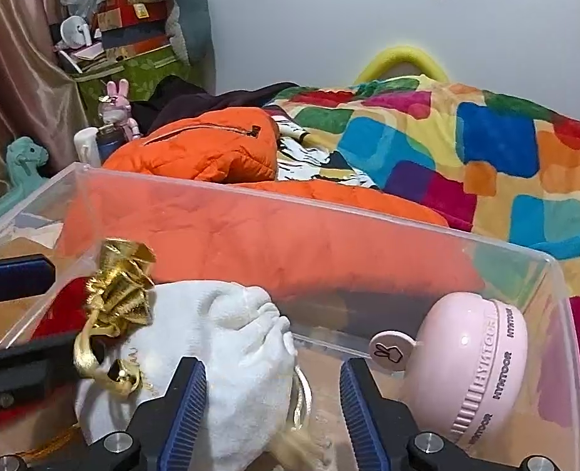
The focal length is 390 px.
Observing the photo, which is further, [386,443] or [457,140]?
[457,140]

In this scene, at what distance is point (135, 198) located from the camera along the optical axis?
0.678 ft

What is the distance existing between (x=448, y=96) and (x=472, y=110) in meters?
0.07

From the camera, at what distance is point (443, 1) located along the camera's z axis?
1.16 metres

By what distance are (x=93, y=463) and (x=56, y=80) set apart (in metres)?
1.92

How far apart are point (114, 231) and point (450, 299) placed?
0.20 meters

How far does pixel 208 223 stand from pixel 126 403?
0.11 metres

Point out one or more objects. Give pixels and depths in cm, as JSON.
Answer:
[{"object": "white drawstring bag", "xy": [226, 359], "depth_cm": 12.9}]

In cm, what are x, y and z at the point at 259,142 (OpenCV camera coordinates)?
(-2.9, -9.2, 37.7)

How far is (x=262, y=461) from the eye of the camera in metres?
0.14

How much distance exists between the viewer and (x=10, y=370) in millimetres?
86

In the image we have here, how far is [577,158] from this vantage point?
1.562 ft

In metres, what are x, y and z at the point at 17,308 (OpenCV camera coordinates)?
(-0.148, 0.036, 0.169)

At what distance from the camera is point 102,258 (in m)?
0.14

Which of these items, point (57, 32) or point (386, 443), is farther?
point (57, 32)

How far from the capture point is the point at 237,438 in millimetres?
116

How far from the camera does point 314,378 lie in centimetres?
17.1

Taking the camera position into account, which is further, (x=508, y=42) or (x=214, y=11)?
(x=214, y=11)
